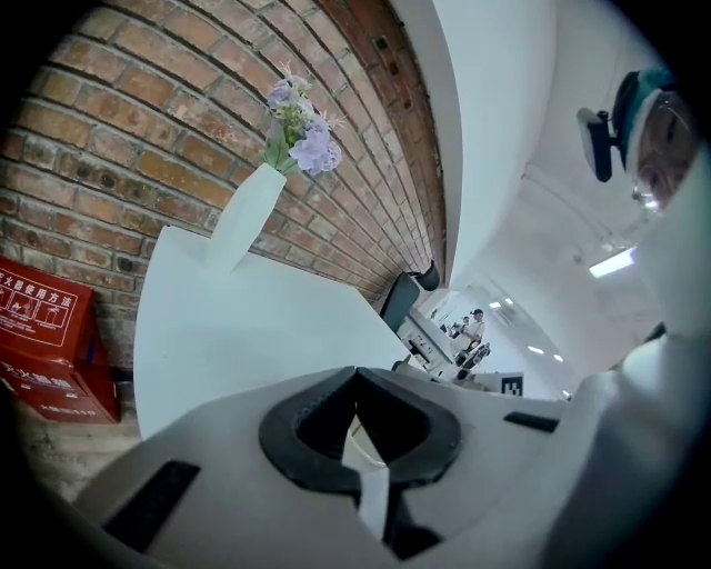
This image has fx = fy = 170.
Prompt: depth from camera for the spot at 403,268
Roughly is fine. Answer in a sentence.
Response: That's 1.2 metres.

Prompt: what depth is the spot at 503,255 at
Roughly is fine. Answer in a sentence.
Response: I'd estimate 2.5 metres.

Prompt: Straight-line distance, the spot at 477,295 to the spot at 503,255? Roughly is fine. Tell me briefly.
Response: Best guess: 2.1 metres.

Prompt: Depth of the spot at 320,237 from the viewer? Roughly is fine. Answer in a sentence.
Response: That's 0.5 metres.

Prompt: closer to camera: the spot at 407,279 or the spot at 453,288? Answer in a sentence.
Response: That would be the spot at 407,279.

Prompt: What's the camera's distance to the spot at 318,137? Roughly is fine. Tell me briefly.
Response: Somewhere near 0.2 metres.

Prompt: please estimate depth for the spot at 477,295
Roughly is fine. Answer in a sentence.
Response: It's about 4.3 metres away.

